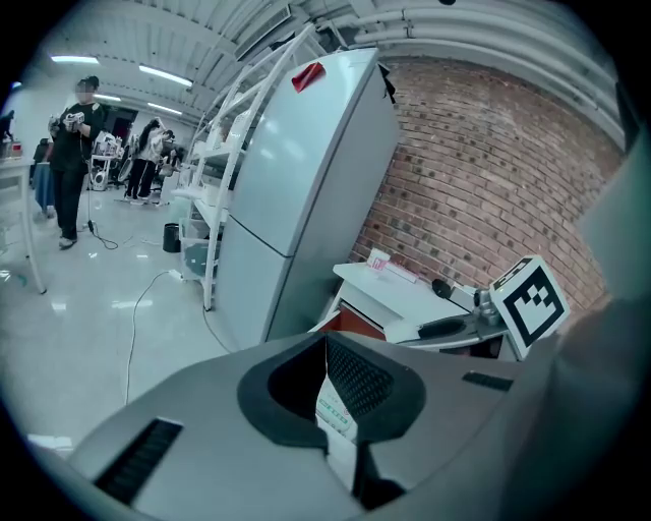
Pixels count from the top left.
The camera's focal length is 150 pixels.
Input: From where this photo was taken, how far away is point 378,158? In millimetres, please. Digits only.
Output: 654
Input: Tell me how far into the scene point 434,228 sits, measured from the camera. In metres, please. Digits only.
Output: 0.722
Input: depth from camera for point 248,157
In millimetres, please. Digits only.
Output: 603
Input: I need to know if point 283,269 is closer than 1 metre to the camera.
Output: yes
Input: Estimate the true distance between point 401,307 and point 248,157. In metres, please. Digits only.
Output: 0.840
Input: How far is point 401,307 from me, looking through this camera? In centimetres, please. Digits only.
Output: 31.9
